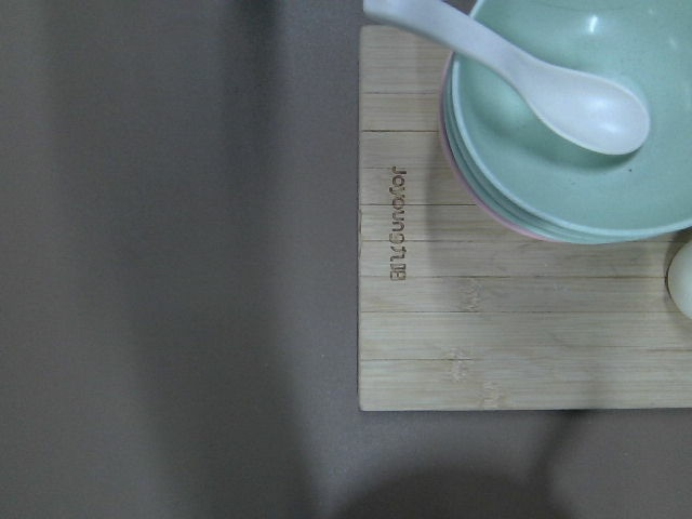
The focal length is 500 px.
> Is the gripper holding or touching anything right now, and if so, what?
Nothing that can be seen
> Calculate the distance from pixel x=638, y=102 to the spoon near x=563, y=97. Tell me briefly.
About 0.038 metres.
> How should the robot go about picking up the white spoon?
Grip the handle gently and lift slowly
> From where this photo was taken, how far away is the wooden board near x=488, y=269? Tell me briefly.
0.320 metres.
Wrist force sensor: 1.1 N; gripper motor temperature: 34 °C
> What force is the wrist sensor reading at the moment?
The wrist force sensor reads 1.1 N.
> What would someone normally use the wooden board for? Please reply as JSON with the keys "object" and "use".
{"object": "wooden board", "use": "cutting and preparing food"}
